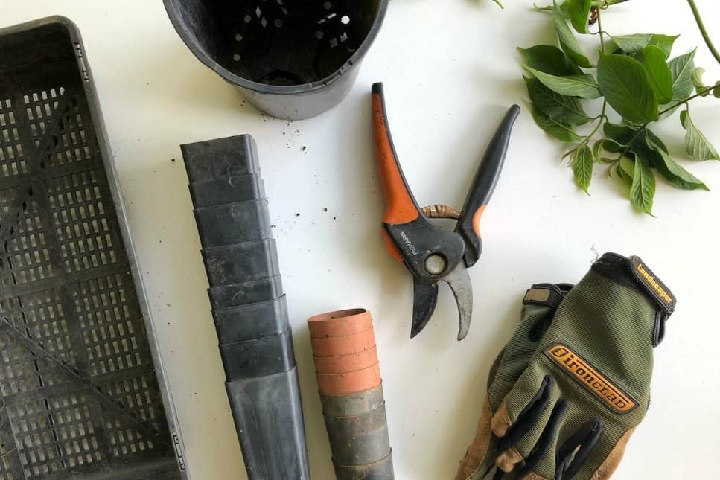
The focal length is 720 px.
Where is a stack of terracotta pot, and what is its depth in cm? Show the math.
Pixel: (352, 394)
Opposite edges: (337, 312), (367, 478)
Apparent span = √((367 - 337)² + (478 - 312)²) = 169 px
Physical span ≈ 12.4 cm
Distance = focal length × physical span / apparent span = 720 × 12.4 / 169 = 52.8 cm
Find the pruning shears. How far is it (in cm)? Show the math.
Pixel: (430, 237)
Opposite edges: (381, 83), (457, 338)
Apparent span = √((457 - 381)² + (338 - 83)²) = 266 px
Physical span ≈ 20.3 cm
Distance = focal length × physical span / apparent span = 720 × 20.3 / 266 = 54.9 cm
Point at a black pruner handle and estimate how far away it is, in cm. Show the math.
Pixel: (485, 188)
Opposite edges: (465, 264), (513, 105)
Apparent span = √((513 - 465)² + (264 - 105)²) = 166 px
Physical span ≈ 12.8 cm
Distance = focal length × physical span / apparent span = 720 × 12.8 / 166 = 55.5 cm
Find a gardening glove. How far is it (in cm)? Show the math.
Pixel: (587, 376)
Opposite edges: (533, 478), (645, 264)
Apparent span = √((645 - 533)² + (478 - 264)²) = 242 px
Physical span ≈ 17.9 cm
Distance = focal length × physical span / apparent span = 720 × 17.9 / 242 = 53.3 cm
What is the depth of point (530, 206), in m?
0.57
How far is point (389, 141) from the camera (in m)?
0.55
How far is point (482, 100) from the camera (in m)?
0.57
